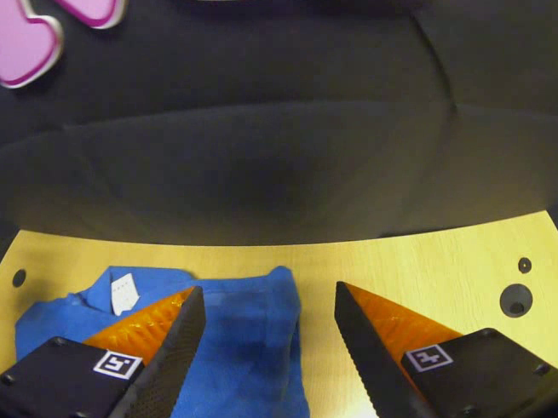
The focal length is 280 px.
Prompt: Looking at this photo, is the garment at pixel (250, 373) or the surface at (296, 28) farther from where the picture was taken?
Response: the garment at pixel (250, 373)

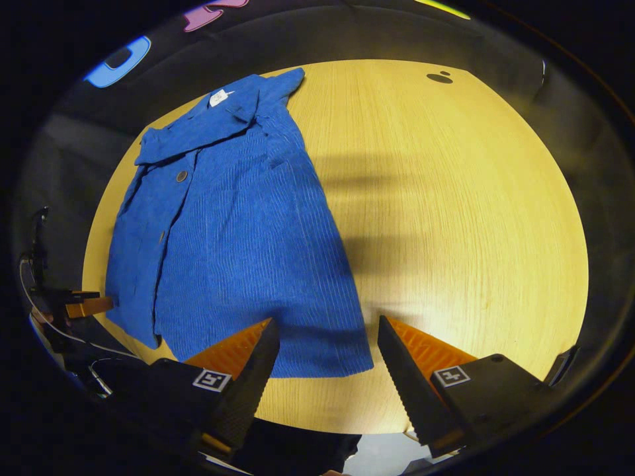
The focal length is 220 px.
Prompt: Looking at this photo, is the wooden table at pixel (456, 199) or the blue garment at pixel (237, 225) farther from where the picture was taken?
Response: the blue garment

